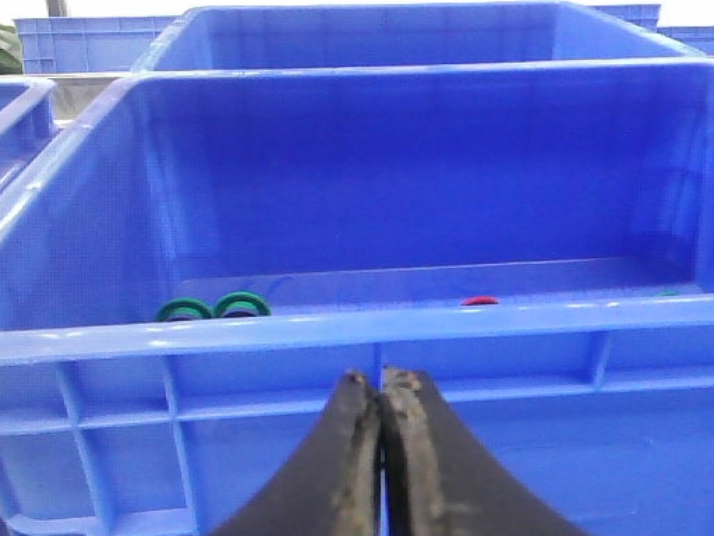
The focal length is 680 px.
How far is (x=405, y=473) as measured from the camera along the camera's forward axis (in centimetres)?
8.8

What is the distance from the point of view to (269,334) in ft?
0.659

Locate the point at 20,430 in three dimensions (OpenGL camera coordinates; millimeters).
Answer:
(-101, -49, -210)

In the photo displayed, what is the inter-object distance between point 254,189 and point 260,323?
1.039 feet

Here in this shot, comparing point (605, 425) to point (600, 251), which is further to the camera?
point (600, 251)

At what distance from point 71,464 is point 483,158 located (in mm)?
370

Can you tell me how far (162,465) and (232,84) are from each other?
311 mm

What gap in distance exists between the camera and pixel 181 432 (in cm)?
21.5

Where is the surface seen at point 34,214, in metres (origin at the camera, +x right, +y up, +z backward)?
(-0.134, 0.022, -0.291)

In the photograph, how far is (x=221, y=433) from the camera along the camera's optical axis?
21.9cm

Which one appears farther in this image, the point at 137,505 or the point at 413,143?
the point at 413,143

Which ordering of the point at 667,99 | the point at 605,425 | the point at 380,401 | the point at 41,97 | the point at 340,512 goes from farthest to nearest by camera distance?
the point at 667,99 > the point at 41,97 > the point at 605,425 > the point at 380,401 > the point at 340,512

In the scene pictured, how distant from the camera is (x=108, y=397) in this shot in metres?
0.210

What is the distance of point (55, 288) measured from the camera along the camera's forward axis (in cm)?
30.6

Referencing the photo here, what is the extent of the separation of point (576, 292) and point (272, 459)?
35.2cm

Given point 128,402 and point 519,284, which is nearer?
point 128,402

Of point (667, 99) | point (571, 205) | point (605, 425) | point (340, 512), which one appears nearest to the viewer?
point (340, 512)

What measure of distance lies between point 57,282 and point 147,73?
0.715 feet

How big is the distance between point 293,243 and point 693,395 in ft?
1.159

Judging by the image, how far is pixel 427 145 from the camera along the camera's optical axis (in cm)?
50.2

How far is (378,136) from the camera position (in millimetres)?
496

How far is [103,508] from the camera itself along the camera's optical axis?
9.02 inches

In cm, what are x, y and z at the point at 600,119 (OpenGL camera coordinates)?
(18.0, 11.0, -50.1)
